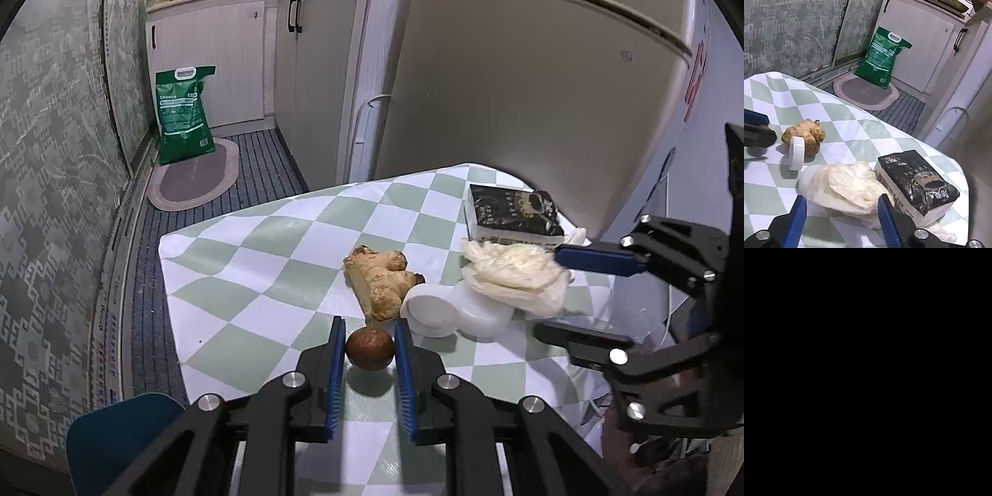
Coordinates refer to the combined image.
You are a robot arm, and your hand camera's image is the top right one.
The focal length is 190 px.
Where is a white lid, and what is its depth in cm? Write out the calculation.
Location: (796, 153)
Edge pixels: (795, 171), (797, 136)
Span in the image = √((797 − 795)² + (171 − 136)²) = 35 px
Physical span ≈ 3.0 cm
Distance from the camera = focal length × physical span ÷ span in the image = 190 × 3.0 ÷ 35 = 16.3 cm
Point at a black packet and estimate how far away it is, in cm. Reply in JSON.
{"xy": [916, 182], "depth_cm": 15.0}
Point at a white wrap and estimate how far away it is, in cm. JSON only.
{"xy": [848, 185], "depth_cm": 13.2}
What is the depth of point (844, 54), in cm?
117.5
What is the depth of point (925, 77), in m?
1.22
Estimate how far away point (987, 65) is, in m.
0.34
